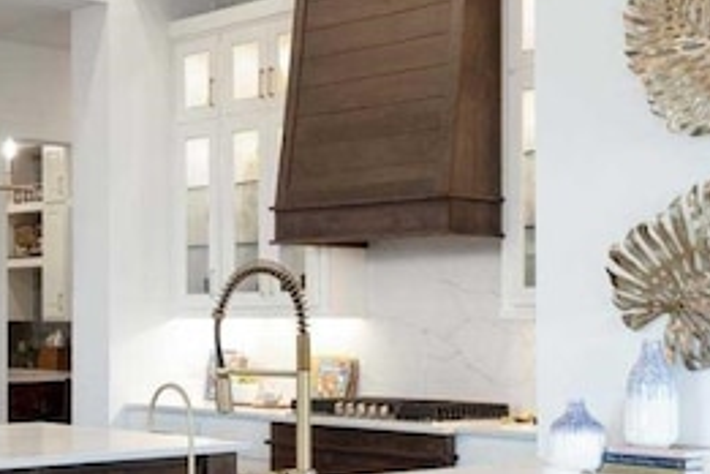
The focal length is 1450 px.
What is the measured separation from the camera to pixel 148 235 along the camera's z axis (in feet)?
24.0

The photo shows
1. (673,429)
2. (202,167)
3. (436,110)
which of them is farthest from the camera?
(202,167)

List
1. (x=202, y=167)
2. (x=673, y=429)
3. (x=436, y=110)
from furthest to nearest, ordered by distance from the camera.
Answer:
(x=202, y=167)
(x=436, y=110)
(x=673, y=429)

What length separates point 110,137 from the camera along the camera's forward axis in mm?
7179

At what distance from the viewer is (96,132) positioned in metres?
7.25

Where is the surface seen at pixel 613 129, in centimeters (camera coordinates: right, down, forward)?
(70, -29, 407)

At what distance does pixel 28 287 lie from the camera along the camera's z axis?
9.18 metres

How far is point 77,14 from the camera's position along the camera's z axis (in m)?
7.37

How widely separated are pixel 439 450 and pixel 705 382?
70.3 inches

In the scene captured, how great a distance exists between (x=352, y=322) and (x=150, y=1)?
6.51ft

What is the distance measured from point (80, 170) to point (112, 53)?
2.04 ft

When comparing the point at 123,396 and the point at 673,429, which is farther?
the point at 123,396

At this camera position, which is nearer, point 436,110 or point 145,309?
point 436,110

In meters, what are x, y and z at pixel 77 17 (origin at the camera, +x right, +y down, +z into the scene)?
(-1.42, -1.12, 7.38)

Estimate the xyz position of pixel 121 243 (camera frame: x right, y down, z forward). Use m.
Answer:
(-1.17, 0.03, 7.21)

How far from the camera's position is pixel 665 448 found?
3.75 metres

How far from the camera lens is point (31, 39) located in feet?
27.3

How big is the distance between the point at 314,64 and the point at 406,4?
0.53 meters

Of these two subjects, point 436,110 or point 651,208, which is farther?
point 436,110

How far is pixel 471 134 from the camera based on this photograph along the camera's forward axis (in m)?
5.75

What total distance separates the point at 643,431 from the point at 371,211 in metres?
2.36

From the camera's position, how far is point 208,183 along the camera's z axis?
711cm

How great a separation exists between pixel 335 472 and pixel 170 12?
9.12ft
